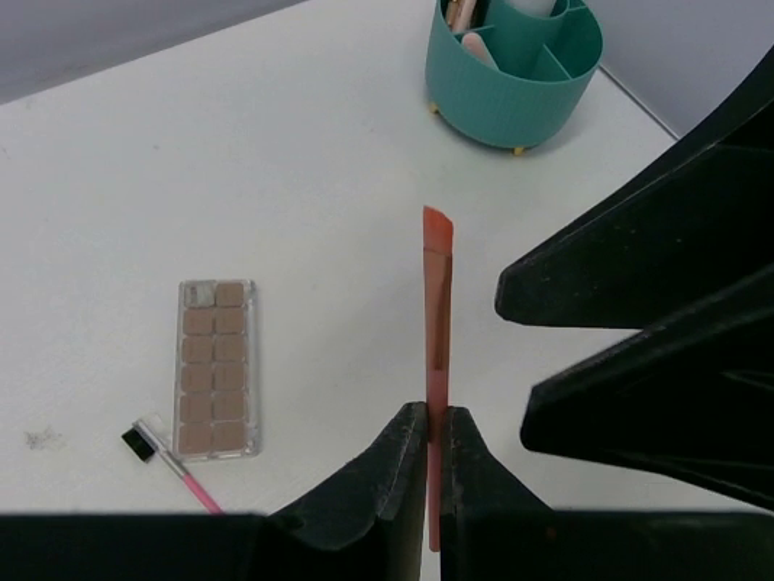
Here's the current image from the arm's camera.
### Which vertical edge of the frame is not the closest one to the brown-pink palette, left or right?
right

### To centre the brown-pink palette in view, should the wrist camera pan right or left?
left

